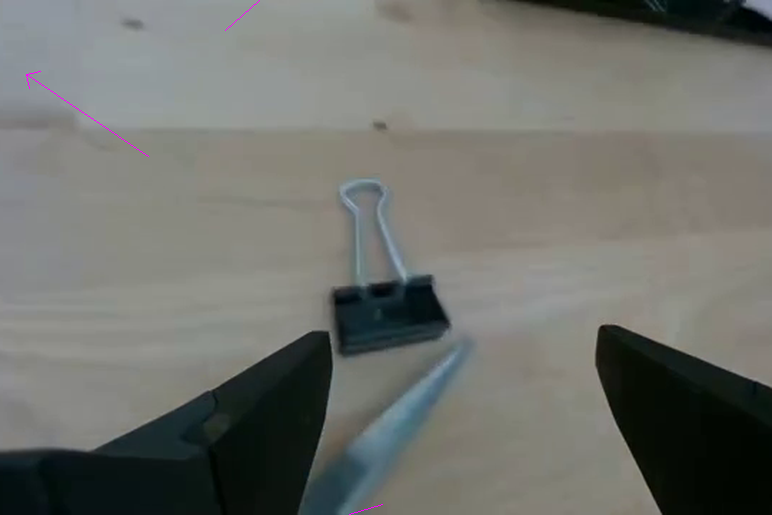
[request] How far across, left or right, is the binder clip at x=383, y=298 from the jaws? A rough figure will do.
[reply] 21 millimeters to the left.
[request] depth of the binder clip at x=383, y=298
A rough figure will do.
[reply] 150 millimeters.
